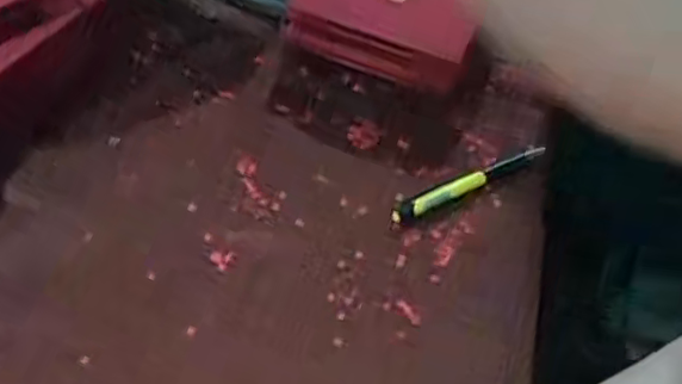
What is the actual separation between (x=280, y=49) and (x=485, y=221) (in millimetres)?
225

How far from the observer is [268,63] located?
22.98 inches

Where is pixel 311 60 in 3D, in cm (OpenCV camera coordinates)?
(-2.4, -10.9, 59.5)

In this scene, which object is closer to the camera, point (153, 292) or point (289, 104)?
point (153, 292)

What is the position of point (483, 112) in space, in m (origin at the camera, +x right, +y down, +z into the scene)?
(0.114, -0.064, 0.578)

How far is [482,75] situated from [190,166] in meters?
0.230

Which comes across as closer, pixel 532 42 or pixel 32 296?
pixel 32 296

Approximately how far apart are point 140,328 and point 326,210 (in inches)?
5.73

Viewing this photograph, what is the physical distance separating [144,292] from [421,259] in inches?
7.15

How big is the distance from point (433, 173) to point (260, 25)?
204 mm

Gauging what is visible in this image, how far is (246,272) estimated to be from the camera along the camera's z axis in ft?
1.543

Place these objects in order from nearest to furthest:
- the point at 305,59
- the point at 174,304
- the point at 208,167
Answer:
the point at 174,304
the point at 208,167
the point at 305,59

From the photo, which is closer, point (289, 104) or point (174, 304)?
point (174, 304)

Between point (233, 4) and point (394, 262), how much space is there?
28.1 centimetres

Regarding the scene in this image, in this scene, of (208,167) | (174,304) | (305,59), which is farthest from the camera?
(305,59)

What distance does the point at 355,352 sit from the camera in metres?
0.444

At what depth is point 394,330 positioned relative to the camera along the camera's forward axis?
17.75 inches

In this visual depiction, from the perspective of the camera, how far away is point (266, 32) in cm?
60.7

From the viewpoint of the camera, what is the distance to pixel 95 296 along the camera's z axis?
45.8 cm

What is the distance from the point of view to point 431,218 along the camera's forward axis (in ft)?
1.643

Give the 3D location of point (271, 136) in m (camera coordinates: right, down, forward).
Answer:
(-0.051, -0.041, 0.530)

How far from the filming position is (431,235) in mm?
495

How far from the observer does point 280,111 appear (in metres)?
0.553
